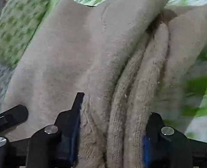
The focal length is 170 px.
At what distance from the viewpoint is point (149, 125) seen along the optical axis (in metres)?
0.094

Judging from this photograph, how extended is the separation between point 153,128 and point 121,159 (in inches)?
0.96

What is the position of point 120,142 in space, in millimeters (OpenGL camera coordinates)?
(9, -33, -93)

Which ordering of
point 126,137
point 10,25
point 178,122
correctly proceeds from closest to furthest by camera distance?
point 126,137 → point 178,122 → point 10,25

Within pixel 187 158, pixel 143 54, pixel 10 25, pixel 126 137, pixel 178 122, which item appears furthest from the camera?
pixel 10 25

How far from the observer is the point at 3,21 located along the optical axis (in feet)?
2.077

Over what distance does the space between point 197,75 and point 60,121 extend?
14.8 cm

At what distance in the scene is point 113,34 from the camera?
0.406ft

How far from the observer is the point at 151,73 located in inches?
4.08

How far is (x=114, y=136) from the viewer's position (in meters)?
0.094

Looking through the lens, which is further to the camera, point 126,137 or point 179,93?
point 179,93

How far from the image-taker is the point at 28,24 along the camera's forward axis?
2.168ft

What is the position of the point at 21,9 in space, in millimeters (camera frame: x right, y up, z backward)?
(-359, 308, -641)

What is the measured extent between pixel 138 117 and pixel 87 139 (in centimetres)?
3.0

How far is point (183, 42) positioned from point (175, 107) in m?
0.085

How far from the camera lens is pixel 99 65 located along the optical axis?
0.115 m

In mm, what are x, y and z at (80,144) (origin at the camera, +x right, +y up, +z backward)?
(-12, -33, -89)

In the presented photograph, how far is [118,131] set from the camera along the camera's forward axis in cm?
9.5

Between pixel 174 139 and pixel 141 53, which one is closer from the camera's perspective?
pixel 174 139

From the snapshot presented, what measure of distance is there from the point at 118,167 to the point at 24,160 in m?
0.048

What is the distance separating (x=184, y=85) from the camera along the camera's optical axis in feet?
0.590
